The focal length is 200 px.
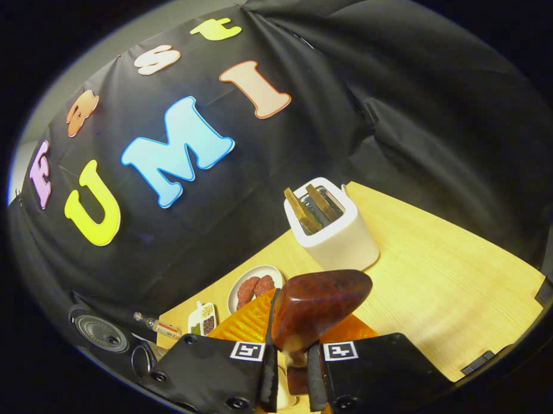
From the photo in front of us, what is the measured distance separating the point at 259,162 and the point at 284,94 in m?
0.34

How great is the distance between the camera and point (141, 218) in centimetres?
56.8

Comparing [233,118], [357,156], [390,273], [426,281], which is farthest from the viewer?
[357,156]

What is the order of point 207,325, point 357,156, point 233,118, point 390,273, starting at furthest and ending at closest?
point 357,156, point 233,118, point 207,325, point 390,273

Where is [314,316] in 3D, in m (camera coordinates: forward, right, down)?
(0.053, 0.012, 0.042)

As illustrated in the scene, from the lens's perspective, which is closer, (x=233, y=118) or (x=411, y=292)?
(x=411, y=292)

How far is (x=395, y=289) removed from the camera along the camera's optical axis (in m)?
0.27

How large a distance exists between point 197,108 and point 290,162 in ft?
1.39

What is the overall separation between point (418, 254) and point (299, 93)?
751 mm

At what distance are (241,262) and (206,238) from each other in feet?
0.59

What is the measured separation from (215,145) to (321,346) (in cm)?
66.5

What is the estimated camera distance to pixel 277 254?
0.57 m

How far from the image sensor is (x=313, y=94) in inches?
25.15

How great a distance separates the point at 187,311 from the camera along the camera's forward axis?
1.891ft

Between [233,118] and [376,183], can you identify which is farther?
[376,183]

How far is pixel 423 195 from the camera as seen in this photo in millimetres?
603

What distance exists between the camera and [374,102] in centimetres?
57.2

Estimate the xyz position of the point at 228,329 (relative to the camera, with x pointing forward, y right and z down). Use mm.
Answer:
(80, -28, 74)

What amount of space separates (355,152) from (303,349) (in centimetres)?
83.7

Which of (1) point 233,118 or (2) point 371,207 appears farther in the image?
(1) point 233,118

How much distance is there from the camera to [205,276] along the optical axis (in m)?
0.68

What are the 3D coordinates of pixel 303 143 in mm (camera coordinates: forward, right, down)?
(700, 103, -283)

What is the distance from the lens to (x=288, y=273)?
0.47m
